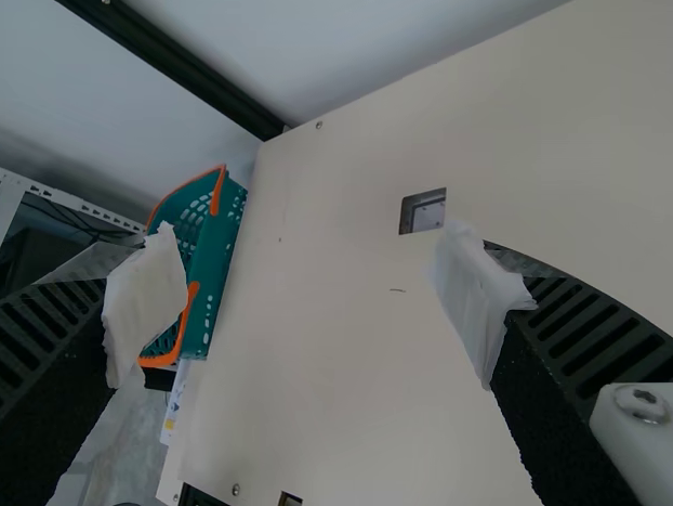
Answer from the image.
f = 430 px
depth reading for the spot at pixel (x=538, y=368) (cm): 7.5
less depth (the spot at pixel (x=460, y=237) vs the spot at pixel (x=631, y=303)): spot at pixel (x=460, y=237)
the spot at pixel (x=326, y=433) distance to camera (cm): 49.0
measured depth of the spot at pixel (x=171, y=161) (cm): 104.0
